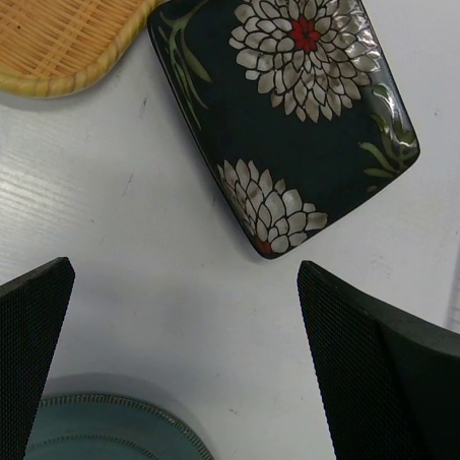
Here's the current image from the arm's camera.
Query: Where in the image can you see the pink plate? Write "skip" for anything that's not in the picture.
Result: skip
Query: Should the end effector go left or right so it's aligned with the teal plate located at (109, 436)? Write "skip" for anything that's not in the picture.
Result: Left
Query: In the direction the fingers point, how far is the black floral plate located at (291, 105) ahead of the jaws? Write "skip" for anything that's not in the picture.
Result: Approximately 19.1cm
